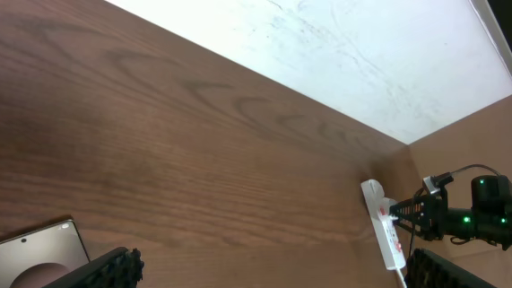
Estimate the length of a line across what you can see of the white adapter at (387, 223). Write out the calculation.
Physical size ≈ 20.4 cm
Edge pixels: (373, 179), (401, 267)
Size in pixels = √((401 - 373)² + (267 - 179)²) = 92 px
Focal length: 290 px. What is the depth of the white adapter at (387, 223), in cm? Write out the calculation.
Distance = focal length · physical size / size in pixels = 290 · 20.4 / 92 = 64.3 cm
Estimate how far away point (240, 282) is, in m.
0.379
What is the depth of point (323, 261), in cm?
50.7
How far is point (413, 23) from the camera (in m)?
0.571
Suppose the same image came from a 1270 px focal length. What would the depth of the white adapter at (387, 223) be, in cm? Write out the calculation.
Distance = focal length · physical size / size in pixels = 1270 · 20.4 / 92 = 281.6 cm
